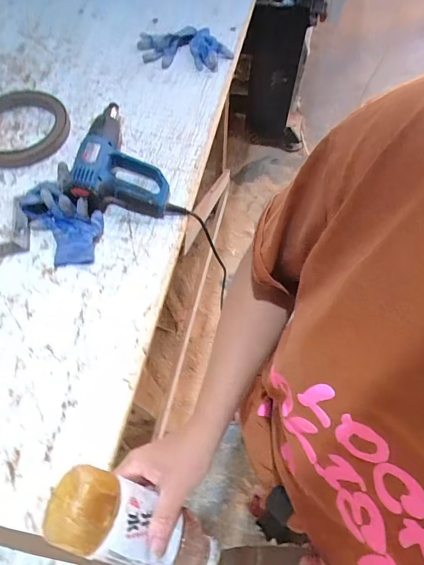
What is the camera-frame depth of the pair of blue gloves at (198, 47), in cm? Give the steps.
Opposite edges: (137, 47), (233, 52)
Actual size parallel to the image plane ≈ 21.1 cm
Size in the image = √((233 − 137)² + (52 − 47)²) = 96 px
Focal length ≈ 360 px
Depth = focal length × actual size / size in the image = 360 × 21.1 / 96 = 79.1 cm
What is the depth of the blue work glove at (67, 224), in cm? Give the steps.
Opposite edges: (40, 183), (91, 263)
Actual size parallel to the image plane ≈ 17.5 cm
Size in the image = √((91 − 40)² + (263 − 183)²) = 95 px
Depth = focal length × actual size / size in the image = 360 × 17.5 / 95 = 66.3 cm
